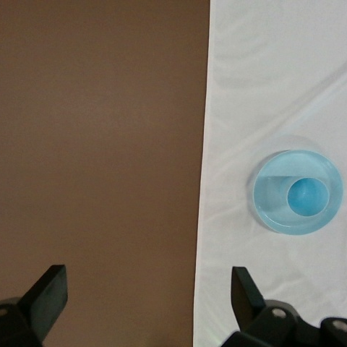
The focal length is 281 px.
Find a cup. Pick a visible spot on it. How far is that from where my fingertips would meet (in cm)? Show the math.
Where the fingertips would meet: pixel (148, 282), depth ≈ 16.4 cm
Cup: pixel (306, 196), depth ≈ 59.0 cm
Ahead = object depth − fingertip depth = 59.0 − 16.4 = 42.6 cm
Right of the fingertips ≈ 30.8 cm
Down from the fingertips ≈ -1.9 cm
Total distance = √(ahead² + right² + down²) = √(42.6² + 30.8² + (-1.9)²) = 52.6 cm
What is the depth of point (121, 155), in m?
0.629
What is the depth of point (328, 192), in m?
0.576
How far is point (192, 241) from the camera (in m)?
0.639
